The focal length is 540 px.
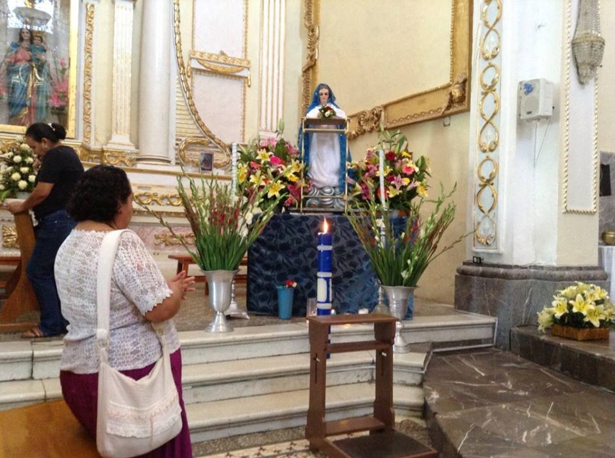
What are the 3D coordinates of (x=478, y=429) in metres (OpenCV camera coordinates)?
(0.83, 0.98, 2.64)

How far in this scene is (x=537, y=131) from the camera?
4449mm

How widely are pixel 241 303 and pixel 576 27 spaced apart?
3.63 meters

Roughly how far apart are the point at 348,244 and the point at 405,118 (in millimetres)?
2479

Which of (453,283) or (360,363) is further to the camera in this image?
(453,283)

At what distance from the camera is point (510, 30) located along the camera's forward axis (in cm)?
443

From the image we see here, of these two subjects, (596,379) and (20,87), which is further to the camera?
(20,87)

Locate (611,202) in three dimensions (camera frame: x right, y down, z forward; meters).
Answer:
(3.02, -0.26, 5.39)

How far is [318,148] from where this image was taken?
449cm

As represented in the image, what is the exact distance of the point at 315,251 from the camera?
4262 mm

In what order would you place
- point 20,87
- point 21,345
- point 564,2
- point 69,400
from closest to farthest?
point 69,400, point 21,345, point 564,2, point 20,87

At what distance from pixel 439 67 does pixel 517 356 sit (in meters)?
3.12

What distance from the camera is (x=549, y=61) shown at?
4.40 metres

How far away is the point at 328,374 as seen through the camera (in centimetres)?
342

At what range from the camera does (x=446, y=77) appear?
562cm

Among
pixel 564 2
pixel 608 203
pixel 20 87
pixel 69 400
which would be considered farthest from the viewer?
pixel 20 87

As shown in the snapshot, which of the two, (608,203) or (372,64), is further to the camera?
(372,64)

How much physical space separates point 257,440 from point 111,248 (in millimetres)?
1527

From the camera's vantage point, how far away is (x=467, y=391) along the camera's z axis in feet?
10.6

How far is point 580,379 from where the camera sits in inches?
140

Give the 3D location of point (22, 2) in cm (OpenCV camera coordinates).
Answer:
(-349, -279, 666)

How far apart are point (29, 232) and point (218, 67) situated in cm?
462

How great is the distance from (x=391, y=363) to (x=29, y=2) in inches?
257
